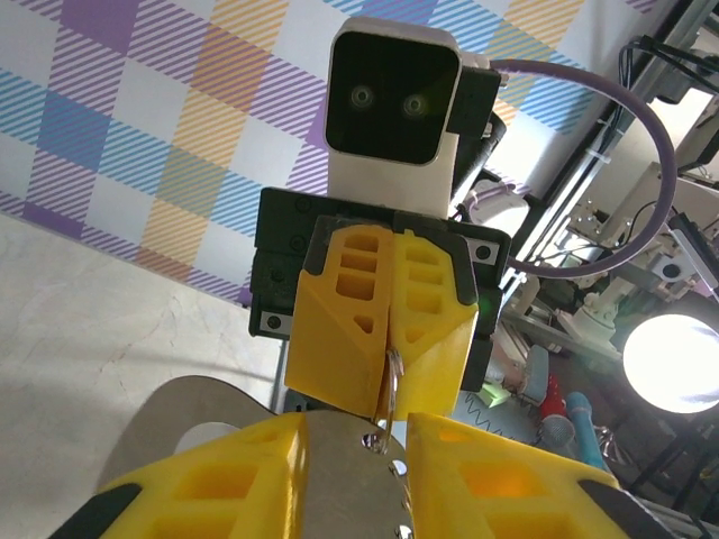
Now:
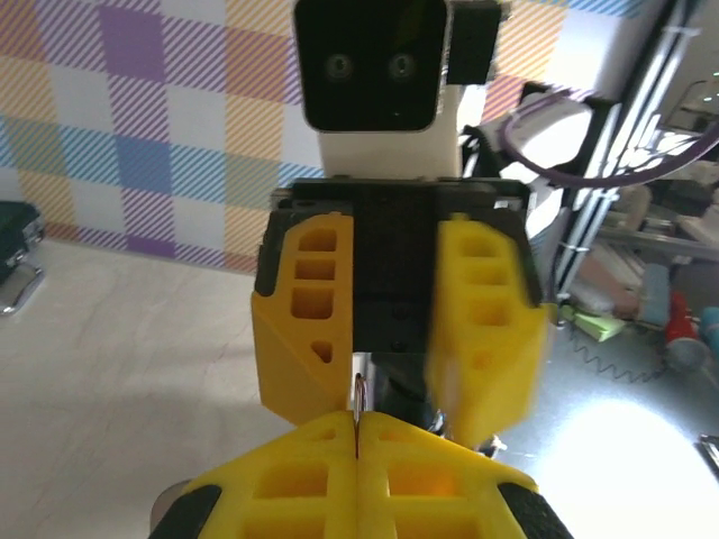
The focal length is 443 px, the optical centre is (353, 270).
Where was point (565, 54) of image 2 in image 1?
[509, 147]
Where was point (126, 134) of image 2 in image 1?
[61, 93]
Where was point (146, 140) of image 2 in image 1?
[84, 107]
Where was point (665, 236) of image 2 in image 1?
[545, 324]
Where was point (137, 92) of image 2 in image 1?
[90, 55]
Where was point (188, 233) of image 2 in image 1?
[102, 216]
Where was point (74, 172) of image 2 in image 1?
out of view
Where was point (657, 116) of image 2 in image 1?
[568, 219]
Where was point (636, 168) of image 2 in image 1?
[545, 259]
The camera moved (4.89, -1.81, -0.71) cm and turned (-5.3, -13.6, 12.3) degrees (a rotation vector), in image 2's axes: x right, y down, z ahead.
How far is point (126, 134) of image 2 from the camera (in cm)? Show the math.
Same point in image 1: (61, 93)
Lens distortion: small
Without the rotation = (61, 93) rotated by (5.3, 13.6, -12.3) degrees = (156, 120)
Shift in x = 156 - 126 = 30 px
Pixels from centre = 156 - 353 = -197 px
Depth = (focal length * move right - pixels from centre * move ahead) / shift = (443 * 4.89 - (-197) * (-0.71)) / 30 = (2166.27 - 139.87) / 30 = 2026.4 / 30 = 67.5 cm
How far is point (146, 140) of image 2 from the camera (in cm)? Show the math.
Same point in image 1: (84, 107)
Lens distortion: small
Without the rotation = (84, 107) rotated by (5.3, 13.6, -12.3) degrees = (176, 127)
Shift in x = 176 - 146 = 30 px
Pixels from centre = 176 - 353 = -177 px
Depth = (focal length * move right - pixels from centre * move ahead) / shift = (443 * 4.89 - (-177) * (-0.71)) / 30 = (2166.27 - 125.67) / 30 = 2040.6 / 30 = 68.0 cm
